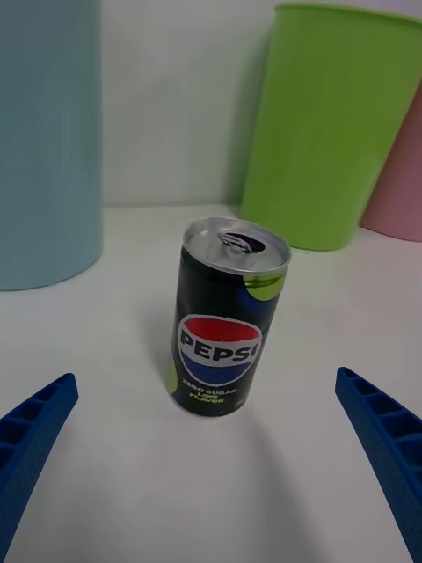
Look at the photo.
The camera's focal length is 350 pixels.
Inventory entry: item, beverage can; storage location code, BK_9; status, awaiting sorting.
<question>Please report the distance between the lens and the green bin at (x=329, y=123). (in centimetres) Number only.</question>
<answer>32.6</answer>
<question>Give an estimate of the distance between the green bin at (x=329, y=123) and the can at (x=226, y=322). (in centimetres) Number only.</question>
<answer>26.0</answer>
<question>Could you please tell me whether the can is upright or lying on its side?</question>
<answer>The can is standing upright.</answer>
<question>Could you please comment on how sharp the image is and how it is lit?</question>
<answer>The image is a little soft and the lighting is fairly dim, but the main objects are still easy to make out.</answer>
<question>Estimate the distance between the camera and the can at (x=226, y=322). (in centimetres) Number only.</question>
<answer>15.9</answer>
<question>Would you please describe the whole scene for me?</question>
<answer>A dark Pepsi Zero Sugar lime flavor can sits on a pale, plain surface. Behind it are a blue container on the left, a green one on the right and part of a pink one at the right edge, with a light wall at the back. Two blue gripper fingers show at the left and right edges.</answer>
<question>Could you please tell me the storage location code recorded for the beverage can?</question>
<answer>BK_9</answer>
